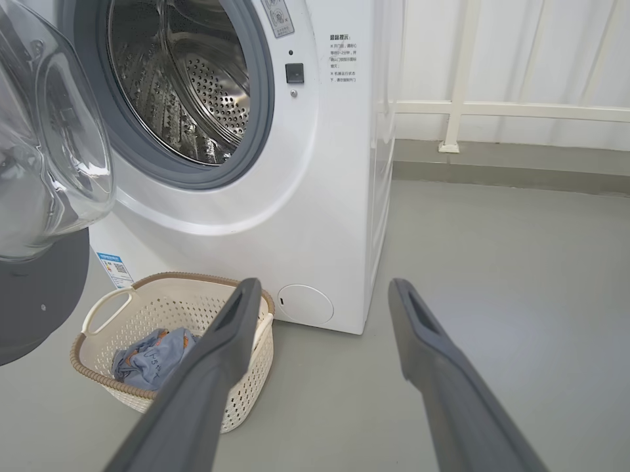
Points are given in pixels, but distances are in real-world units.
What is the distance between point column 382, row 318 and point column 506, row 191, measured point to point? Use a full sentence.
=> Measured in 3D, the distance from point column 382, row 318 to point column 506, row 191 is 0.697 metres.
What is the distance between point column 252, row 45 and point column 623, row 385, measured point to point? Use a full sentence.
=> Measured in 3D, the distance from point column 252, row 45 to point column 623, row 385 is 0.712 metres.
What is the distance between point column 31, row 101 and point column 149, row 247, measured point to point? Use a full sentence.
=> Measured in 3D, the distance from point column 31, row 101 to point column 149, row 247 is 0.364 metres.
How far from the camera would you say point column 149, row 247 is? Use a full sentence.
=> In this image, the depth of point column 149, row 247 is roughly 0.596 metres.
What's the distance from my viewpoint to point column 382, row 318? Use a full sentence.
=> Point column 382, row 318 sits 0.632 metres from the camera.
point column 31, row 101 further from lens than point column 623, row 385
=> no
